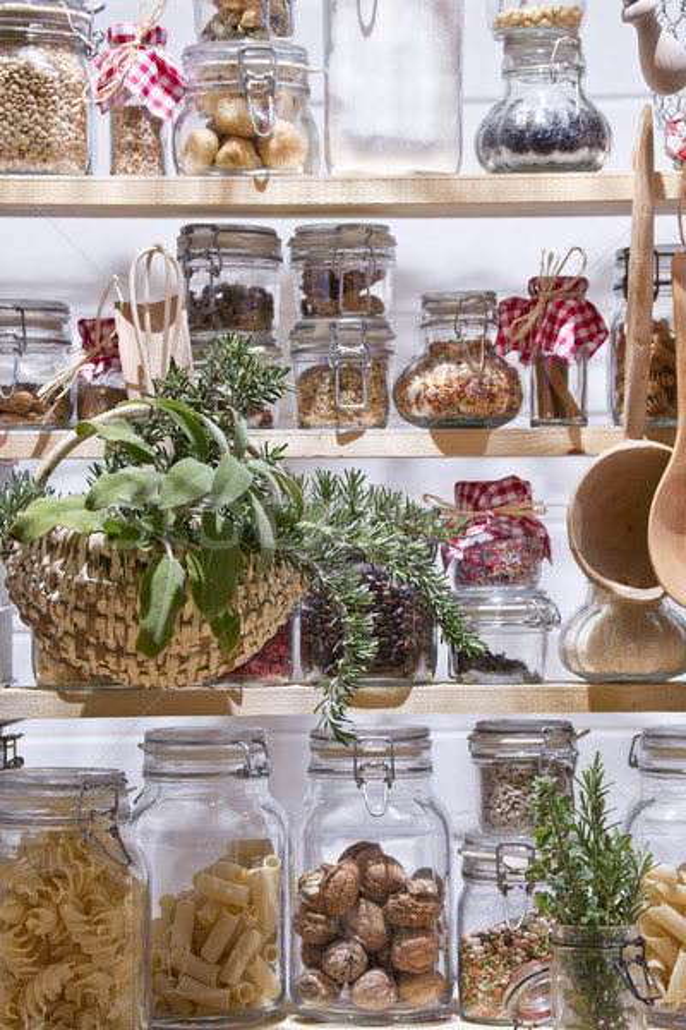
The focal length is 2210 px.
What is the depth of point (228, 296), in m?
1.69
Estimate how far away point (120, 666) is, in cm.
139.9
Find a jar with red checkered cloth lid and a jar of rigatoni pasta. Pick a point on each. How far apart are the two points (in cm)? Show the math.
Jar with red checkered cloth lid: at (554, 340), depth ≈ 169.2 cm
Jar of rigatoni pasta: at (211, 878), depth ≈ 163.5 cm
Gap in the image plane ≈ 47.9 cm
Depth gap = 169.2 − 163.5 = 5.7 cm
Total distance = √(gap in the image plane² + depth gap²) = √(47.9² + 5.7²) = 48.2 cm
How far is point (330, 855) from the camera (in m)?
1.68
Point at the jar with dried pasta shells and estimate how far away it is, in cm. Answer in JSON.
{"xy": [657, 345], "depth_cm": 168.4}
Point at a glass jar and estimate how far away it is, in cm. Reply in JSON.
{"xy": [369, 881], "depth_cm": 163.3}
